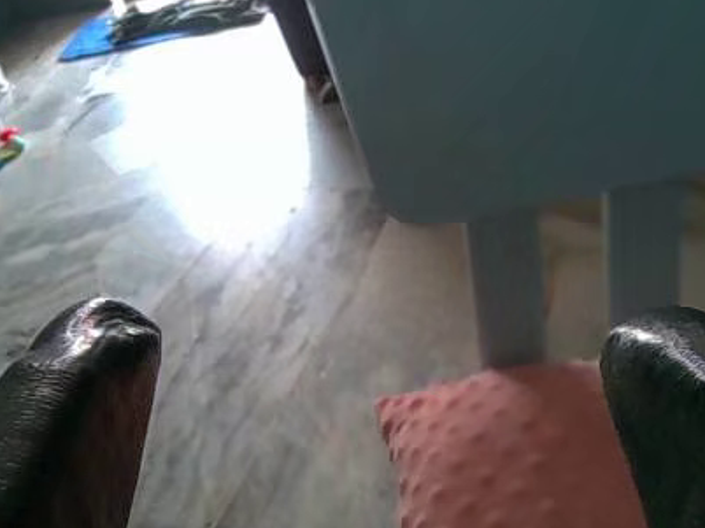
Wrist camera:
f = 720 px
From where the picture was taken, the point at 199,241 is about 136 cm away.
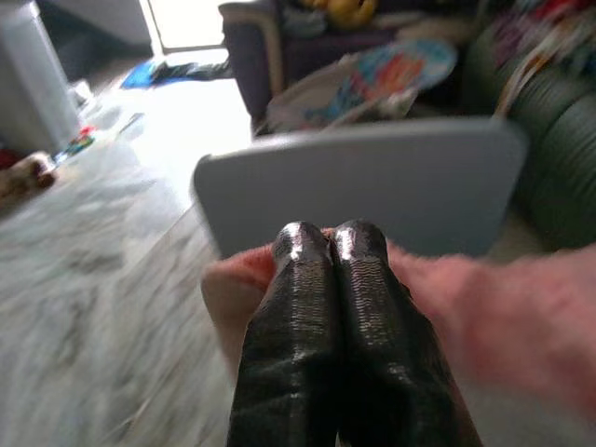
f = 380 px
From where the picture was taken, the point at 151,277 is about 116 cm away.
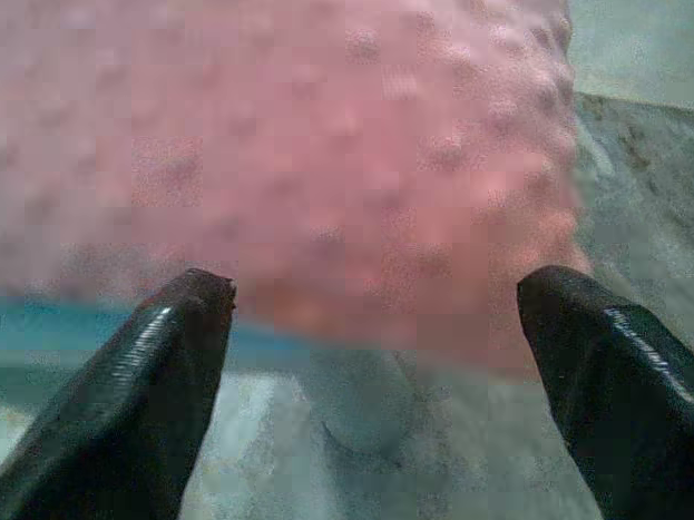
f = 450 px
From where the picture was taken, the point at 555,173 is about 12 cm away.
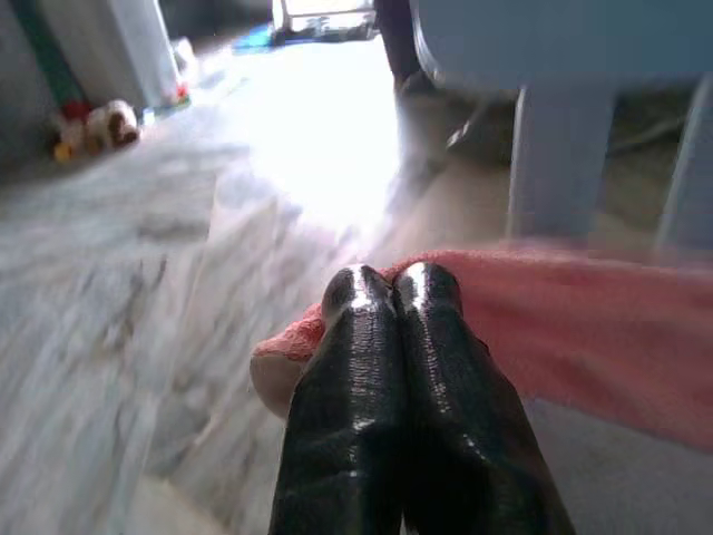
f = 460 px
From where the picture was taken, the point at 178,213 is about 109 cm away.
